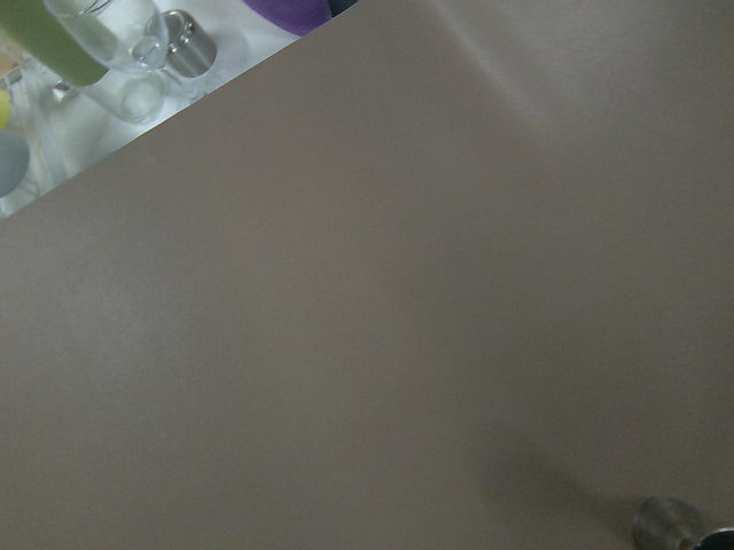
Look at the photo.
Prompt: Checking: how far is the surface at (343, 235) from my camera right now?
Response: 0.426 metres

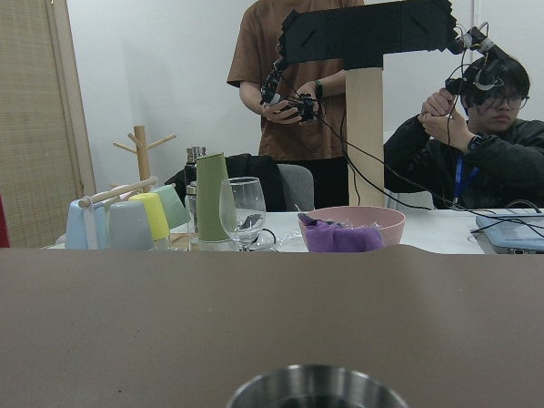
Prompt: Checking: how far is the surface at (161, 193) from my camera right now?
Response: 0.849 metres

